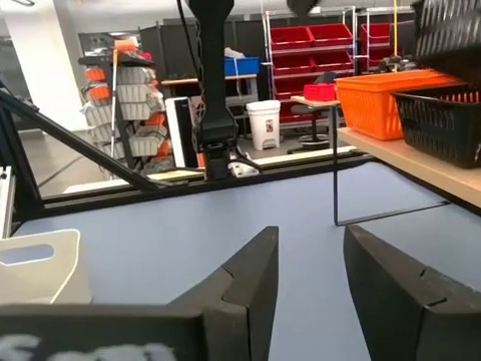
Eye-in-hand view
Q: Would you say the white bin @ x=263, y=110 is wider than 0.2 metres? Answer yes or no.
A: yes
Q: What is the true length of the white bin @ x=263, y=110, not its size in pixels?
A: 0.49 metres
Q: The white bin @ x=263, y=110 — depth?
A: 3.54 metres
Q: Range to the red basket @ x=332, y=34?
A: 3.66 metres
